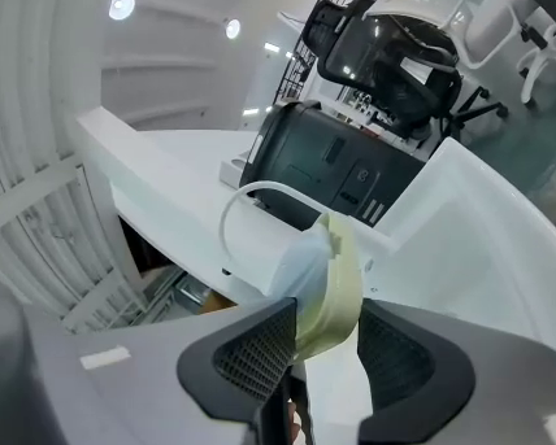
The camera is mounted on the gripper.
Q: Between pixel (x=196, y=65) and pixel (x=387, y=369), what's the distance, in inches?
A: 253.7 inches
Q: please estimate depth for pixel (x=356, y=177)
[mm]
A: 750 millimeters
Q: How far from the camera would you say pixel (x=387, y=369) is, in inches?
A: 2.9 inches
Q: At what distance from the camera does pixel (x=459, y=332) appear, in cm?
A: 5.2 centimeters
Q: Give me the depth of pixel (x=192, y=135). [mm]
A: 2989 millimeters
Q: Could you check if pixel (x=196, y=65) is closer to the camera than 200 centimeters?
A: no
